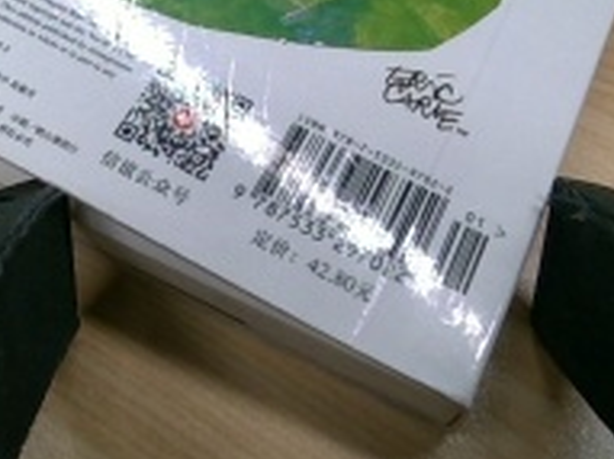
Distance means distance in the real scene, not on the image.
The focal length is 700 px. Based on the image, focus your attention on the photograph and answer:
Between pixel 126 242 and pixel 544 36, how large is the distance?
6.4cm

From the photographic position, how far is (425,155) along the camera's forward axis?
0.09 metres

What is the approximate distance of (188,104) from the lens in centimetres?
8.9

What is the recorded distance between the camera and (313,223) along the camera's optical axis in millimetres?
86

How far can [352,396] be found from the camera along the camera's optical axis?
4.07 inches

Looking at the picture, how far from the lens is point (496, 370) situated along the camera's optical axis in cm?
10.6

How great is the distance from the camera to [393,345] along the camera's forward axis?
87 millimetres

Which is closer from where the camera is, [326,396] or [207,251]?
[207,251]

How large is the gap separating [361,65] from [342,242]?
25mm

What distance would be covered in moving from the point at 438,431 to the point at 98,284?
0.06m

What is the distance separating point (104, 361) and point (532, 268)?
0.07 metres

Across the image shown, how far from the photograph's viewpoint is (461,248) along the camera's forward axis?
0.09m

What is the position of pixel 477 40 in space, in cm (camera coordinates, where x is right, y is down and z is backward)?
(2.3, -2.6, -9.7)

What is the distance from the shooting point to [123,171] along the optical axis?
0.09m

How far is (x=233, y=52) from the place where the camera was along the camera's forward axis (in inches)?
3.61

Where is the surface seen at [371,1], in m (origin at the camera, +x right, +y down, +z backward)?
(0.009, -0.032, -0.097)

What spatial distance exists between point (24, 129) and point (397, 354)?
54 mm

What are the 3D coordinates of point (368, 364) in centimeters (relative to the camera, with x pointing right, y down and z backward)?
(0.7, 1.6, -8.7)

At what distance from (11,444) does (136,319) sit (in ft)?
0.12
